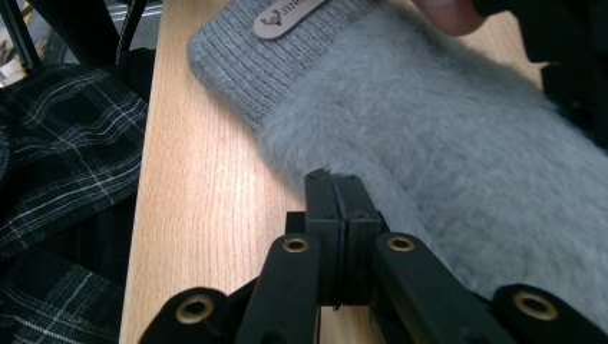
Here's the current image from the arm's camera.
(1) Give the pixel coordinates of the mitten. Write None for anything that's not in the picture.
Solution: (x=443, y=144)
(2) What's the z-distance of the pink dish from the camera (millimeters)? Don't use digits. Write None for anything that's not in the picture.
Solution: None
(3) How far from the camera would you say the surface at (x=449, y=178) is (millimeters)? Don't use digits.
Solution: ninety-eight millimetres
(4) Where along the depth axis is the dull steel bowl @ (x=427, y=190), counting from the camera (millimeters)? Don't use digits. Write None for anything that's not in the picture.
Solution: None
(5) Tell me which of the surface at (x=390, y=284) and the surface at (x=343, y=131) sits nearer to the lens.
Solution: the surface at (x=390, y=284)
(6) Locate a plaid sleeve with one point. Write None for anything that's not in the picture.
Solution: (x=58, y=144)
